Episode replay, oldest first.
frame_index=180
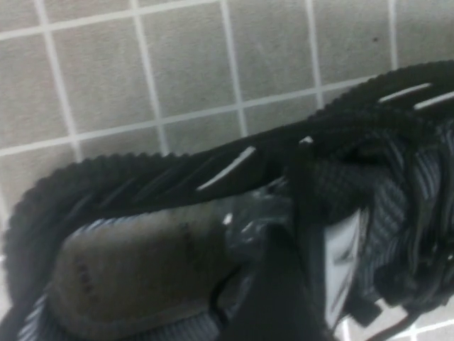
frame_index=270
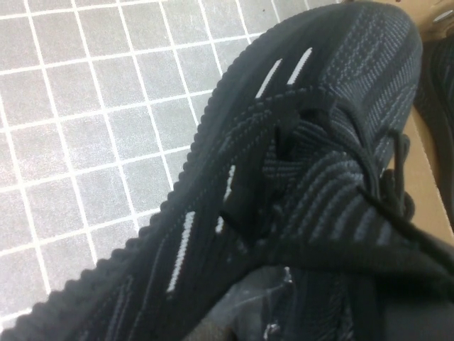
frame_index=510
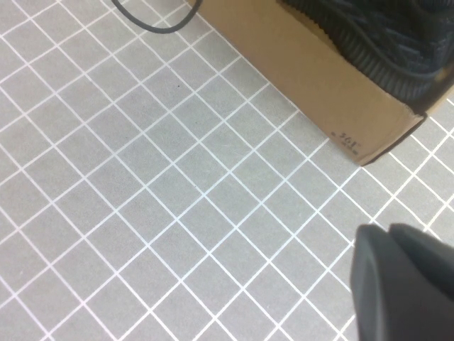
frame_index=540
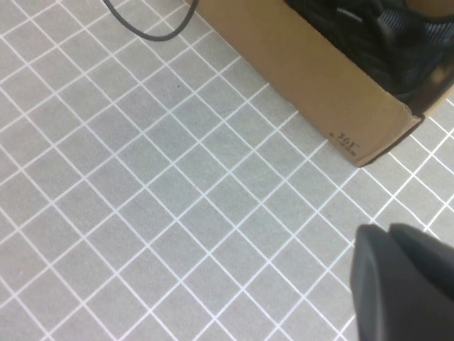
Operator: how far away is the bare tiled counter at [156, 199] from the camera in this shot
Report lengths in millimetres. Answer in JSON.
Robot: {"result_mm": 445}
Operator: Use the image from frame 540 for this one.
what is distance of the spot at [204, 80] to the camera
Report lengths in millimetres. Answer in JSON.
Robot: {"result_mm": 503}
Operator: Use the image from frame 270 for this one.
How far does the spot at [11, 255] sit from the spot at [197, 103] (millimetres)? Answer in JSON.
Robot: {"result_mm": 205}
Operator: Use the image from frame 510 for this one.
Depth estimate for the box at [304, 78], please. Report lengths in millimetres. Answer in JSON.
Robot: {"result_mm": 459}
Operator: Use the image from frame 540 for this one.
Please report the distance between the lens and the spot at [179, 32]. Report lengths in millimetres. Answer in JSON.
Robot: {"result_mm": 520}
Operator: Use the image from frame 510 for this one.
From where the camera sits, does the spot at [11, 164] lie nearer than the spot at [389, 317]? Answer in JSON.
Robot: {"result": false}
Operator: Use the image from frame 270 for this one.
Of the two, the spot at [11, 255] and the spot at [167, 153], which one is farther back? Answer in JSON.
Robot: {"result": "spot at [167, 153]"}
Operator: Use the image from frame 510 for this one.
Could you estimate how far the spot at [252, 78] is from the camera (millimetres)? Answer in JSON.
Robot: {"result_mm": 513}
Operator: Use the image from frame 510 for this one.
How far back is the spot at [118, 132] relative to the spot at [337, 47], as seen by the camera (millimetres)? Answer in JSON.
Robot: {"result_mm": 67}
